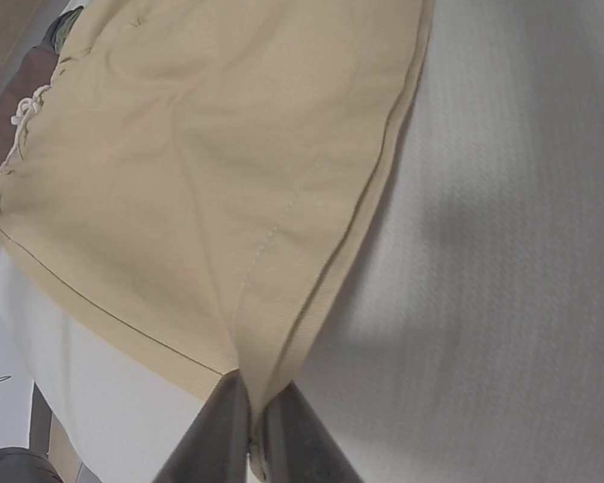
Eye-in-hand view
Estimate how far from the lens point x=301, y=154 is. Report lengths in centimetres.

12.0 centimeters.

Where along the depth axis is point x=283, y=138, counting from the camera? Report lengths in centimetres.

12.5 centimeters.

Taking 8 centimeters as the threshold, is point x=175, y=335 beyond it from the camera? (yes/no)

Yes.

